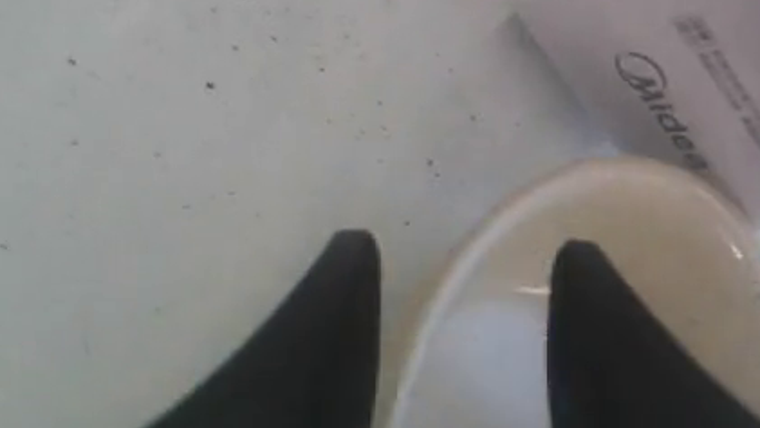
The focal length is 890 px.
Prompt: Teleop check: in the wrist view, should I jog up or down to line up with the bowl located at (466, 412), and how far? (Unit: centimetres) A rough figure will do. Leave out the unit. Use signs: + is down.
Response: 6

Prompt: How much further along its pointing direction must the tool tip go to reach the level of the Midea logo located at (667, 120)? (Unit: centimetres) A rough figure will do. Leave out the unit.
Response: 8

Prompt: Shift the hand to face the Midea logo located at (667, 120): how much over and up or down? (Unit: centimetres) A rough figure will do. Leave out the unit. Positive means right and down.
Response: (4, 0)

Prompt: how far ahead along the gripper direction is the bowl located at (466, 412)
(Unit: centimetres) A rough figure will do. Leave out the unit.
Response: 6

